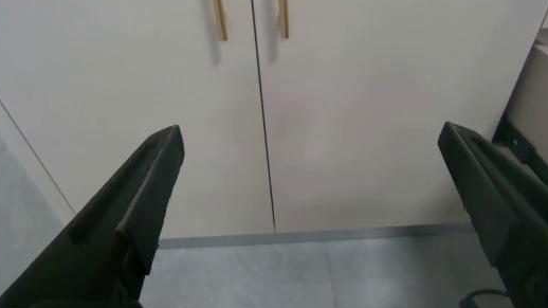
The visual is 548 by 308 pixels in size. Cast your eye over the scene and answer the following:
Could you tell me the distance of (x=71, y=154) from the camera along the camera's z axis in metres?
0.557

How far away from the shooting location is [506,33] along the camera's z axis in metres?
0.442

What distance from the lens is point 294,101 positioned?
0.504 meters

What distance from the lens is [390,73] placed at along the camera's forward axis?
1.568 ft

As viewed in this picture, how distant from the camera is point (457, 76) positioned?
0.483 meters

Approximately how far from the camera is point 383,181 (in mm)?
621

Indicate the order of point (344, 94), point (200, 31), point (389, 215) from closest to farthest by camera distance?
point (200, 31)
point (344, 94)
point (389, 215)

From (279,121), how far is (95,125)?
268mm

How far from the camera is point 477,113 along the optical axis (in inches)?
20.70

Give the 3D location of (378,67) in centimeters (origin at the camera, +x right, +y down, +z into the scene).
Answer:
(14.1, -11.8, 47.1)

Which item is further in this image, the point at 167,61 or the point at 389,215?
the point at 389,215

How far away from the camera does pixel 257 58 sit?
462 millimetres

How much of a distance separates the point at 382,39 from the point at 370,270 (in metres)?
0.521

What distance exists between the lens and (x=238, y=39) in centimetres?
44.1

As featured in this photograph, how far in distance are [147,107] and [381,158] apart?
0.374 m

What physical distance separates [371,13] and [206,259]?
2.059 ft

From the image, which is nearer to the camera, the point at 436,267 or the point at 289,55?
the point at 289,55

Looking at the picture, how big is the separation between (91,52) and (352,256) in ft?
2.109

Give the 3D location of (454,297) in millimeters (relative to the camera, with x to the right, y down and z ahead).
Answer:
(371, 296, 712)

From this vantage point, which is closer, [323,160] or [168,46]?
[168,46]

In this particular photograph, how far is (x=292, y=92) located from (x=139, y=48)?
0.206m

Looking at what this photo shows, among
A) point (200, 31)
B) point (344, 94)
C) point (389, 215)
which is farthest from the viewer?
point (389, 215)

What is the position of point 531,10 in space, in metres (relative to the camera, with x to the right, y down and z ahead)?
(0.321, -0.179, 0.422)
